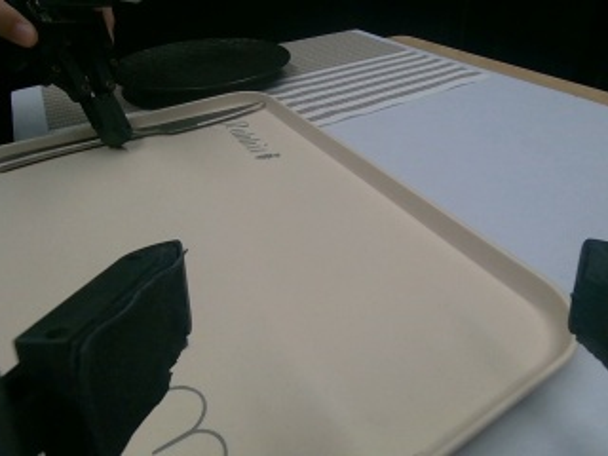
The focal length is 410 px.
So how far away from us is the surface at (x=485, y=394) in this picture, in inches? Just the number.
6.3
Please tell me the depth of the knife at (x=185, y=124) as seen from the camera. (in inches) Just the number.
15.7
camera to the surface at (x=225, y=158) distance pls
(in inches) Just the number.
13.5
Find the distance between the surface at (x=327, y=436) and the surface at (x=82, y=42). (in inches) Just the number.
13.9
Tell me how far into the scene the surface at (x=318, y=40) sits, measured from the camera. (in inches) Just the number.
25.0
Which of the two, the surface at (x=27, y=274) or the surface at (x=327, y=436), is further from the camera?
surface at (x=27, y=274)
